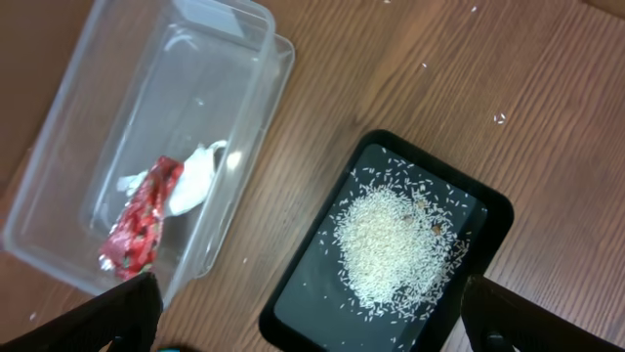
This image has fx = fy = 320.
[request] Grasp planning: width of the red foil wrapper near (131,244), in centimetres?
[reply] About 4.3 cm.
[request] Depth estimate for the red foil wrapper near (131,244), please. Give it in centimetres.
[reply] About 33.3 cm.
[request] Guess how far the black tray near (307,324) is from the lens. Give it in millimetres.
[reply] About 385 mm.
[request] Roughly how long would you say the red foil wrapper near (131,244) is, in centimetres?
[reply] About 13.1 cm.
